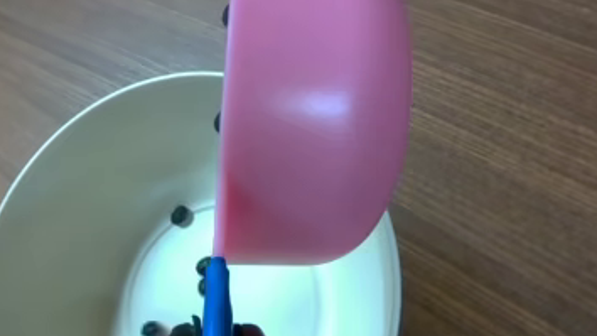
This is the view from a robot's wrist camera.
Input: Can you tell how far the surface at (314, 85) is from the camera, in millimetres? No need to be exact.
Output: 101 mm
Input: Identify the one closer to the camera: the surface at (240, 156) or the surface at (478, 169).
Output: the surface at (240, 156)
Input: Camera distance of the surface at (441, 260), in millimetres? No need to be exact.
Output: 275 mm
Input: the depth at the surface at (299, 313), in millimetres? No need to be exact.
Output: 265 mm
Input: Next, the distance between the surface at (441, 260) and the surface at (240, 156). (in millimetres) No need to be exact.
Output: 195 mm
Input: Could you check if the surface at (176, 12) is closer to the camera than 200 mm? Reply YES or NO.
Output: NO
